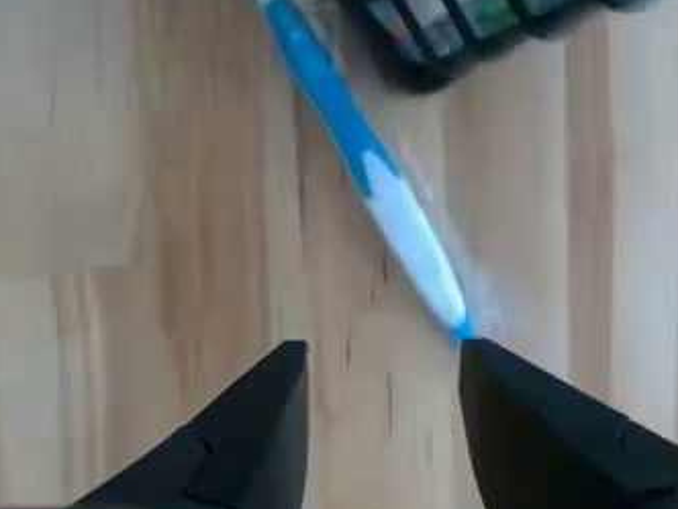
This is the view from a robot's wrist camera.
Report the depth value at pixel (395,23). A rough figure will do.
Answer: Around 7 inches.
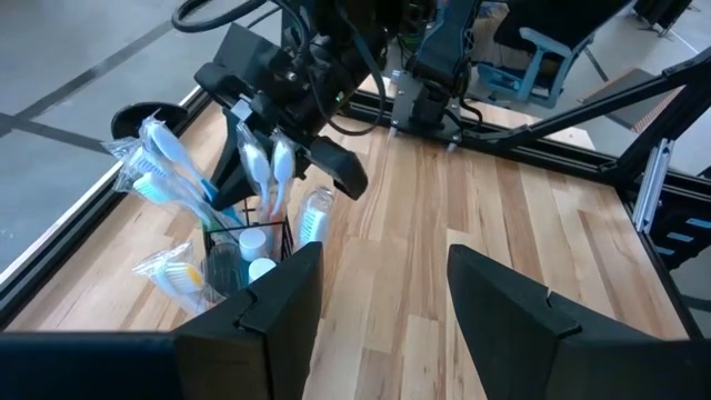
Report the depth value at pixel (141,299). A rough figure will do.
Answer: Around 14 inches.
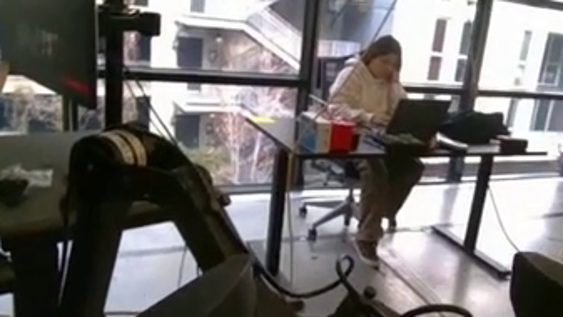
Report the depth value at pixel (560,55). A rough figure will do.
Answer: Around 191 inches.
